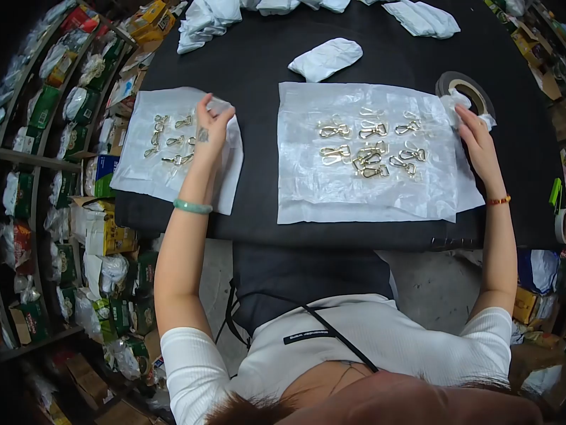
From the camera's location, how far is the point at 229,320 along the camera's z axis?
16.64 inches

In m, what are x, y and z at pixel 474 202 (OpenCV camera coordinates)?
(0.289, -0.019, 0.235)

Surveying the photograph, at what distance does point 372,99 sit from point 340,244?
0.808 ft

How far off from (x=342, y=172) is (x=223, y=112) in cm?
20.7

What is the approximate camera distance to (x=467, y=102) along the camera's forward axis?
24.3cm

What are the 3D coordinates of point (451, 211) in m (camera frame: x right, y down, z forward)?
(0.251, -0.004, 0.255)

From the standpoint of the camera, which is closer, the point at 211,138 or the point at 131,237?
the point at 211,138

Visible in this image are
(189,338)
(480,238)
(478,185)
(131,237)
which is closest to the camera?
(189,338)

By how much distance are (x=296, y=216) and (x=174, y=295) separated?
0.21 meters

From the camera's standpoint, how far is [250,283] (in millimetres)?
433

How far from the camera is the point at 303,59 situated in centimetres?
33.1

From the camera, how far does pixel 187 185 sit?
28.6 cm

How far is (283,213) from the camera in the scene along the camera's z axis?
329 mm

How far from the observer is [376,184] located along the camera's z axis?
0.997ft

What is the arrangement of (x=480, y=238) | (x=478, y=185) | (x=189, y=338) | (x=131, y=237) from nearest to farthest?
(x=189, y=338) < (x=478, y=185) < (x=480, y=238) < (x=131, y=237)

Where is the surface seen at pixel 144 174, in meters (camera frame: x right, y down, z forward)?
(-0.295, -0.082, 0.388)

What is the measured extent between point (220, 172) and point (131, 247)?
3.176 ft

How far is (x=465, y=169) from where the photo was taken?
27.5cm

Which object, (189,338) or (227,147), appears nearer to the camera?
(189,338)

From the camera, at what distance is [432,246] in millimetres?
295

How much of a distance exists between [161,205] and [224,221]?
15.1cm

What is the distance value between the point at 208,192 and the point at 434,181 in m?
0.35

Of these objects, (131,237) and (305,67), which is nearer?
(305,67)
